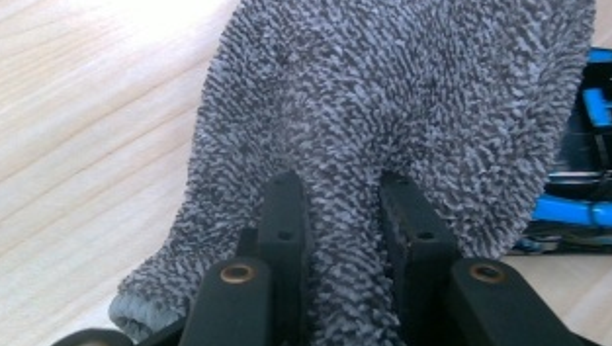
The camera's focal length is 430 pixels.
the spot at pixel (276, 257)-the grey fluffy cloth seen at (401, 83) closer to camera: spot at pixel (276, 257)
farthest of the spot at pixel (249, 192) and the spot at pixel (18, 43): spot at pixel (18, 43)
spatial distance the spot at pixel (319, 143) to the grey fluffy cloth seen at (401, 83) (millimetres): 24
